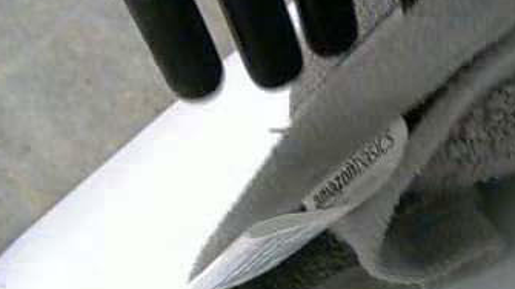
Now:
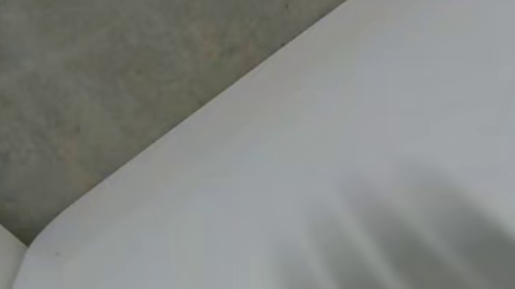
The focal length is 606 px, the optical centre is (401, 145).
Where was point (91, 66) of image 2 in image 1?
[35, 80]
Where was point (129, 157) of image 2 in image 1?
[86, 174]
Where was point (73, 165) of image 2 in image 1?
[24, 187]
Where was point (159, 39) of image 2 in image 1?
[106, 45]
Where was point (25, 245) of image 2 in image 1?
out of view
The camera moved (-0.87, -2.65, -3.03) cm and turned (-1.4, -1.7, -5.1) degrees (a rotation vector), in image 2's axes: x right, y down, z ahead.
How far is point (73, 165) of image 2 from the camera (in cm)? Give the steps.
Match in image 1: (24, 187)
Lens distortion: small
With the camera's turn undone = (24, 187) rotated by (1.4, 1.7, 5.1) degrees = (47, 139)
Shift in x = 47 - 73 = -26 px
Pixels from centre = 47 - 401 = -354 px
Depth = (focal length * move right - pixels from centre * move ahead) / shift = (606 * (-0.87) - (-354) * (-3.03)) / (-26) = (-527.22 - 1072.62) / (-26) = -1599.84 / (-26) = 61.5 cm
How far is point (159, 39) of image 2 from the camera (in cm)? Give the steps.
Match in image 1: (106, 45)
Lens distortion: small
With the camera's turn undone = (106, 45) rotated by (1.4, 1.7, 5.1) degrees = (137, 6)
Shift in y = 6 - 39 = -33 px
Pixels from centre = 6 - 145 = -139 px
Depth = (focal length * move down - pixels from centre * move ahead) / shift = (606 * (-2.65) - (-139) * (-3.03)) / (-33) = (-1605.9 - 421.17) / (-33) = -2027.07 / (-33) = 61.4 cm
